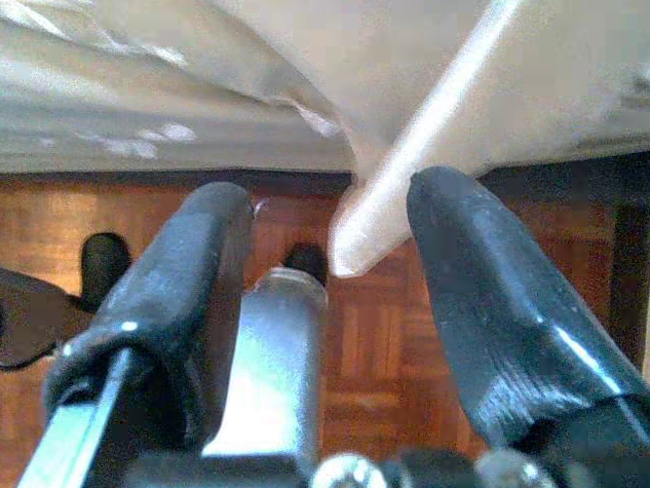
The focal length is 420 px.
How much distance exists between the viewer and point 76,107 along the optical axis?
9.72 inches

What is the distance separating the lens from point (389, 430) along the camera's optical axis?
0.693 meters

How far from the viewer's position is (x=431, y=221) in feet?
0.282

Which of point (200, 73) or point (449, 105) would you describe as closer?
point (449, 105)

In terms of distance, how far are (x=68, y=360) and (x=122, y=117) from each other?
238 millimetres

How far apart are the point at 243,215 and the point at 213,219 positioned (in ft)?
0.059

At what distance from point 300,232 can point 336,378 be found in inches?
9.70

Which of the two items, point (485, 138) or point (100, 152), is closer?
point (485, 138)

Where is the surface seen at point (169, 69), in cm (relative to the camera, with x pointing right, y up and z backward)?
(-8.1, 9.1, -21.5)

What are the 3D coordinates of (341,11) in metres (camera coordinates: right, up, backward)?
(0.006, 0.081, -0.143)

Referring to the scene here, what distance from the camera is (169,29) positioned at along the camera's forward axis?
0.190 meters

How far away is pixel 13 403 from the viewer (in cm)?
67.2

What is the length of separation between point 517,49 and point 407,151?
0.152 ft

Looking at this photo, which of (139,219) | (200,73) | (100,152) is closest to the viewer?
(200,73)

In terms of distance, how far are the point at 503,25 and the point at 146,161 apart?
32.1 cm

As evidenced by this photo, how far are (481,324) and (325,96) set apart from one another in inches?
5.25

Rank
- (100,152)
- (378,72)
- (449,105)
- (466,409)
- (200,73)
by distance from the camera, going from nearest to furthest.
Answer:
(466,409) < (449,105) < (378,72) < (200,73) < (100,152)

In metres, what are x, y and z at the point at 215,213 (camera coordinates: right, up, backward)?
(-0.020, 0.005, -0.074)

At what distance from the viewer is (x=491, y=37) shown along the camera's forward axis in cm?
11.1

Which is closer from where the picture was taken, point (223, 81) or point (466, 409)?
point (466, 409)

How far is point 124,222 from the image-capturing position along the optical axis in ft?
2.124

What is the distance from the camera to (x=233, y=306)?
0.077 m

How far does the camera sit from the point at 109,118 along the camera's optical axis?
0.258 metres
